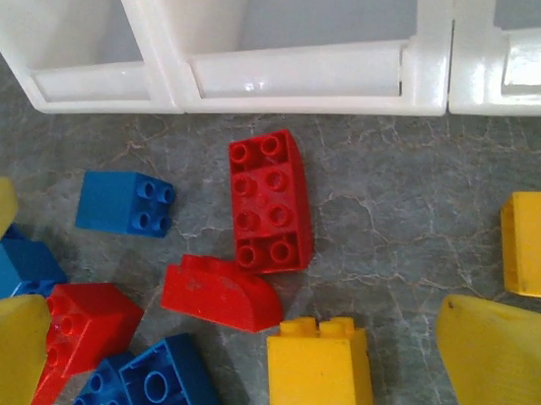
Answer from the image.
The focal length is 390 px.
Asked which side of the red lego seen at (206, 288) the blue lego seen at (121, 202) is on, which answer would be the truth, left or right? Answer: left
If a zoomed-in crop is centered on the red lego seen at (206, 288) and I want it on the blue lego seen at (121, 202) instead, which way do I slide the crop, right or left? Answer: left
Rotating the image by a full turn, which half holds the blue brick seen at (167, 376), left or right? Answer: left
